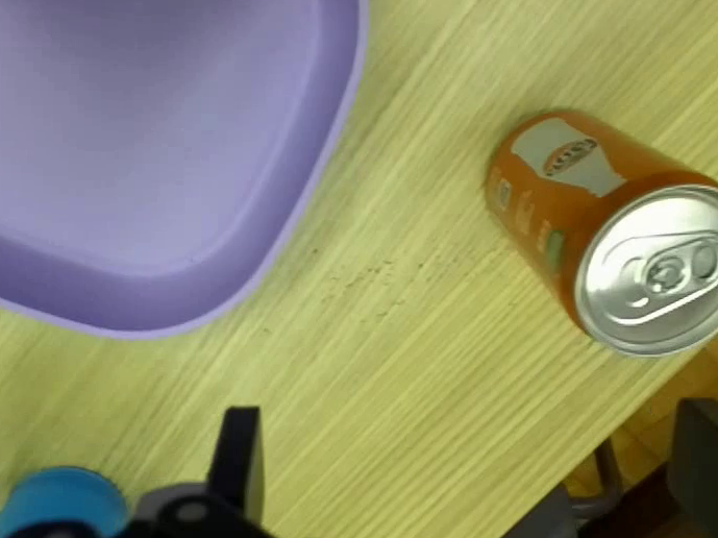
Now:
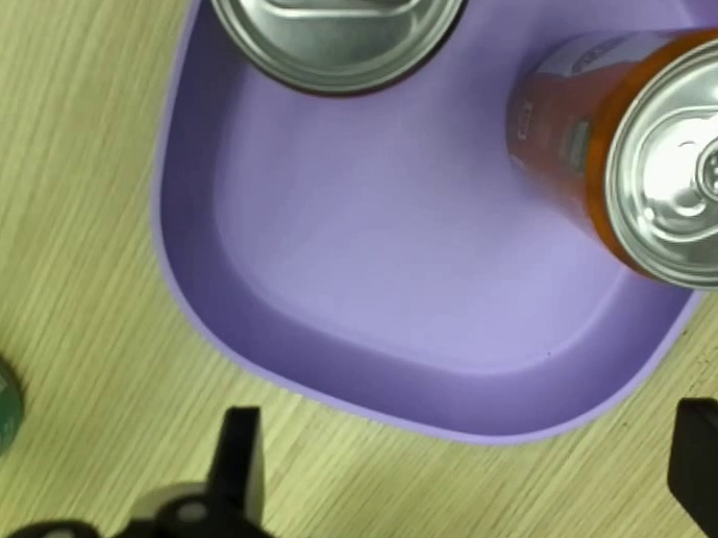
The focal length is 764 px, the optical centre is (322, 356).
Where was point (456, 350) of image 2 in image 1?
[107, 250]
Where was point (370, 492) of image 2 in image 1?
[34, 380]
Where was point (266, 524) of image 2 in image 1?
out of view
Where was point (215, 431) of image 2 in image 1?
out of view
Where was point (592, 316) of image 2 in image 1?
[231, 228]
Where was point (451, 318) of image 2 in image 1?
[100, 219]
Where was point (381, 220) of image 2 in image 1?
[25, 116]
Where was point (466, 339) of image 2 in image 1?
[115, 240]
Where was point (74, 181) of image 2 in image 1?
out of view
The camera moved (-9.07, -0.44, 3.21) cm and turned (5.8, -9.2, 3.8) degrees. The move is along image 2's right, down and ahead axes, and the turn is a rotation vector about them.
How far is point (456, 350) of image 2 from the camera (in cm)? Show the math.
Same point in image 1: (107, 250)
Lens distortion: small
With the camera's turn undone = (107, 250) rotated by (-5.8, 9.2, -3.8) degrees = (232, 340)
Disparity in x = 232 − 456 = -224 px
Pixels from centre = 232 − 322 = -90 px
Depth = (focal length × move right − pixels from centre × move ahead) ÷ disparity = (764 × (-9.07) − (-90) × 3.21) ÷ (-224) = (-6929.48 − (-288.9)) ÷ (-224) = -6640.58 ÷ (-224) = 29.6 cm
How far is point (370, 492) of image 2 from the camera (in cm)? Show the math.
Same point in image 1: (34, 380)
Lens distortion: small
With the camera's turn undone = (34, 380) rotated by (-5.8, 9.2, -3.8) degrees = (170, 470)
Disparity in x = 170 − 370 = -200 px
Pixels from centre = 170 − 322 = -152 px
Depth = (focal length × move right − pixels from centre × move ahead) ÷ disparity = (764 × (-9.07) − (-152) × 3.21) ÷ (-200) = (-6929.48 − (-487.92)) ÷ (-200) = -6441.56 ÷ (-200) = 32.2 cm
